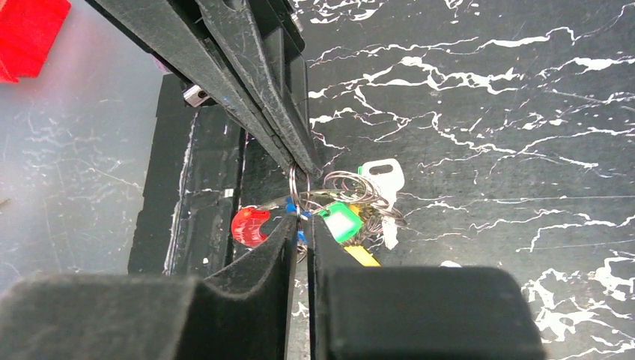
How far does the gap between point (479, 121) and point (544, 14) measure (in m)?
0.13

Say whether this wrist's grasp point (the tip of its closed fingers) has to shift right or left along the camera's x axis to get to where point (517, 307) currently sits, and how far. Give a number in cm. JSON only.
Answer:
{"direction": "right", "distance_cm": 2.7}

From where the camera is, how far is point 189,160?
379 millimetres

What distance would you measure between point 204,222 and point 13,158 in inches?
13.85

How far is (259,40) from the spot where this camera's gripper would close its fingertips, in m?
0.08

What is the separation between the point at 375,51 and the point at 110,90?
37.1 cm

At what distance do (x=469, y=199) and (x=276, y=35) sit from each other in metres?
0.21

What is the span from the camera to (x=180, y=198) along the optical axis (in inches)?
14.33

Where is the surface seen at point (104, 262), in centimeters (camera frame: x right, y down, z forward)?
(-24.2, 9.0, 36.5)

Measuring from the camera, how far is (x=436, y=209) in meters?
0.29

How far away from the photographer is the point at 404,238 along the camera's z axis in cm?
28.9

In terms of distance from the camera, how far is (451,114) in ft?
1.03

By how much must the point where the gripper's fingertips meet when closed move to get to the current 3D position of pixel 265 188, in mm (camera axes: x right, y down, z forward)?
(-47, -12, 192)

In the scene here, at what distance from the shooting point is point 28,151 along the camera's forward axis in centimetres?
46.4

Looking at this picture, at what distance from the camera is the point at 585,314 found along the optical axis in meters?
0.24

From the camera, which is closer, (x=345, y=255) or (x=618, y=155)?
(x=345, y=255)

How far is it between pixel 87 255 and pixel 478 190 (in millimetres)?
428

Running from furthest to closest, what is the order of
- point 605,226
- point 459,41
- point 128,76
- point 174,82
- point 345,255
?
point 128,76 > point 174,82 > point 459,41 > point 605,226 > point 345,255

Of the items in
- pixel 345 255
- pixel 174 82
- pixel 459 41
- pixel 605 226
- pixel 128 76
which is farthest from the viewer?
pixel 128 76

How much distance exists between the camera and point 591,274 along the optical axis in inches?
9.65

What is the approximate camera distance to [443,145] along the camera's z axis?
306 mm

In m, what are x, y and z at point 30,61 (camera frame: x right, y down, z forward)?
(-0.453, -0.191, 0.506)

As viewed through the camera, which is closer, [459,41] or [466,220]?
[466,220]

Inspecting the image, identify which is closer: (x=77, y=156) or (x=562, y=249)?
(x=562, y=249)

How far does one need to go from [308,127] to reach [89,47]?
521 mm

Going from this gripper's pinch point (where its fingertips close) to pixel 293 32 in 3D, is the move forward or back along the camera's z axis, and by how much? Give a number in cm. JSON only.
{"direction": "forward", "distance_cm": 2.7}

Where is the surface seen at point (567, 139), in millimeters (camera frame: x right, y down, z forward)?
(217, -38, 279)
